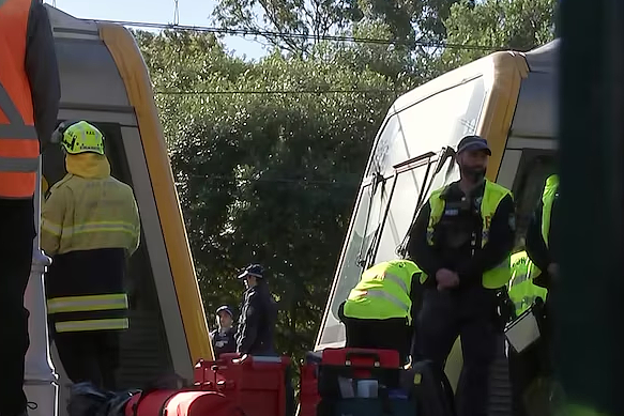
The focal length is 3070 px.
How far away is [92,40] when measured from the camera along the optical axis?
18.8 metres

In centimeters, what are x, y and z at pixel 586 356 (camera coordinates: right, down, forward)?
(14, 8, 163)

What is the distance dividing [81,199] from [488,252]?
6.55 ft

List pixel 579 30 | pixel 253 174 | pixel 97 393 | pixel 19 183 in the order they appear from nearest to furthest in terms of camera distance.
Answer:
pixel 579 30
pixel 19 183
pixel 97 393
pixel 253 174

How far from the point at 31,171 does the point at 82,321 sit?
5084 mm

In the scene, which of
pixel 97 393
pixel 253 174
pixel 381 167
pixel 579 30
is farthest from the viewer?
pixel 253 174

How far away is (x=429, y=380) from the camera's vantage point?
539 inches

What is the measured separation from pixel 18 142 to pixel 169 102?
230 ft

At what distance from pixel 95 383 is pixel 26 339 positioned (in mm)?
5005

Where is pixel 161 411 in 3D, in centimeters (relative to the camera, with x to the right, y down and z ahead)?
(-62, 83, 1260)

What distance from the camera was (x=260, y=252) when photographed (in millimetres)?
67060

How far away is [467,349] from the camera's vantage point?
44.4 ft

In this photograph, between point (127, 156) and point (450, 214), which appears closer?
point (450, 214)

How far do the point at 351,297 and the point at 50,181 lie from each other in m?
3.15

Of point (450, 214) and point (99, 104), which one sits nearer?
point (450, 214)

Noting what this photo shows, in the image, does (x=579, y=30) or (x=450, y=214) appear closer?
(x=579, y=30)

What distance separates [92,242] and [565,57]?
12560 mm

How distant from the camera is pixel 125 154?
739 inches

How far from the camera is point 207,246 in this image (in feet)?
224

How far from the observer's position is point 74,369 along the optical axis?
558 inches

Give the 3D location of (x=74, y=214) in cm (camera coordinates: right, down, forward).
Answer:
(-111, 3, 1428)

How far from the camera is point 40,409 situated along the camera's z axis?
12.5m

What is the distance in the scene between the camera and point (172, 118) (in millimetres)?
75128
